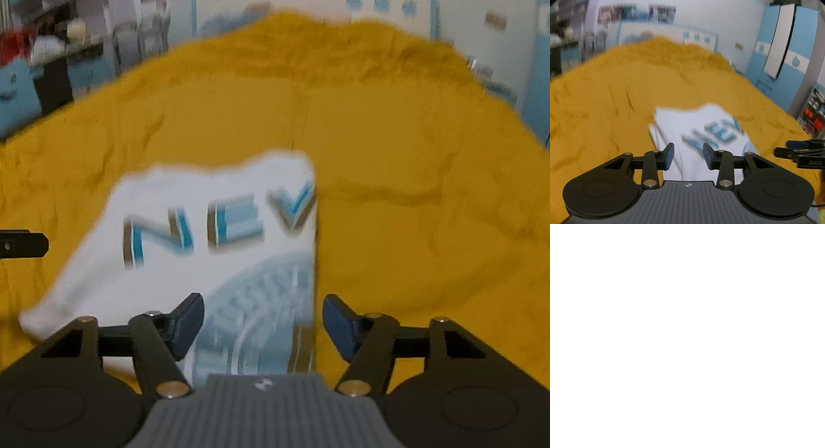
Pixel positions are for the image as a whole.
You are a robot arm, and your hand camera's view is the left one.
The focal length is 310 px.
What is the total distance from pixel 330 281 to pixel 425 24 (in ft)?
6.127

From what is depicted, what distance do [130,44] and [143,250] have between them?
203.8cm

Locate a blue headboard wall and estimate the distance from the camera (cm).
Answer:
[351,1], 142.7 cm

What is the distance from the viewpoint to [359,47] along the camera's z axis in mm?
1129

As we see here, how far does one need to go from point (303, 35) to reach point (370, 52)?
33.7 cm

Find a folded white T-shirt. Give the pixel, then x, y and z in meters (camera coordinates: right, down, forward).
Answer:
[203, 201], at (-0.079, -0.026, 0.332)

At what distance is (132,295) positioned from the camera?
22.0 cm

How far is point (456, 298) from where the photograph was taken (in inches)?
8.96

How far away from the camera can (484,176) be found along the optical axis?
1.307 ft

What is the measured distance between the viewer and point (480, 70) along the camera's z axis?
1.223 m

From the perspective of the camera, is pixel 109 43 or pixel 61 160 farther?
pixel 109 43

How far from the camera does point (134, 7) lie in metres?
1.672

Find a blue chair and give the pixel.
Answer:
[8,92]

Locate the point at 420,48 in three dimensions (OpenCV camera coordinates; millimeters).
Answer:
(662, -789, 1119)

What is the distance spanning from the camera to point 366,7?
1.426 m

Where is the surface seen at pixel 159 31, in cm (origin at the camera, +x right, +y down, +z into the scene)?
(-73.8, -125.6, 162.3)

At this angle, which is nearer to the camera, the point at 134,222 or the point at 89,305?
the point at 89,305

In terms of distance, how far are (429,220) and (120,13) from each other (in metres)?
2.321

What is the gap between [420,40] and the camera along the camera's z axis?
1.149m

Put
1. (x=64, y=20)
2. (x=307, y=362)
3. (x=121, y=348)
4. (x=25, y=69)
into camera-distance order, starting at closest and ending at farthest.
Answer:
1. (x=121, y=348)
2. (x=307, y=362)
3. (x=25, y=69)
4. (x=64, y=20)

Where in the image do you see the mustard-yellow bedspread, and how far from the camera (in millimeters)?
(434,179), 394 millimeters
